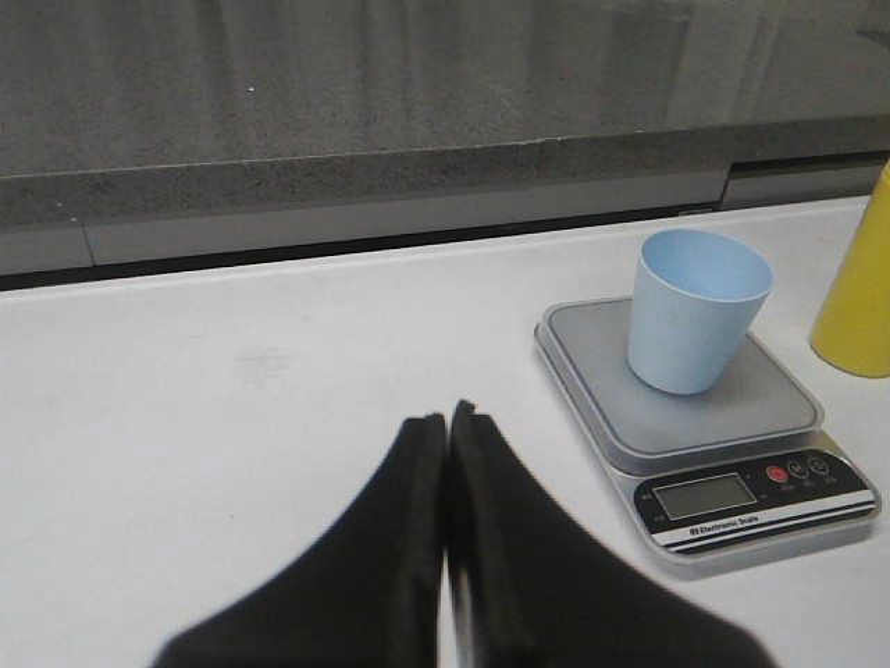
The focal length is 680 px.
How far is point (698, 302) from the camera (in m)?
0.367
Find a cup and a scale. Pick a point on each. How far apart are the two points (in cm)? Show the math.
Cup: at (684, 354), depth ≈ 39.6 cm
Scale: at (727, 469), depth ≈ 40.0 cm
Gap across the image ≈ 7.2 cm
Depth gap = 40.0 − 39.6 = 0.4 cm
Distance = √(gap across the image² + depth gap²) = √(7.2² + 0.4²) = 7.2 cm
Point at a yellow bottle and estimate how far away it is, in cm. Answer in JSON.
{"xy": [851, 330], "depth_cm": 48.6}
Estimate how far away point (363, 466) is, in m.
0.412
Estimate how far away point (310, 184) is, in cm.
53.7
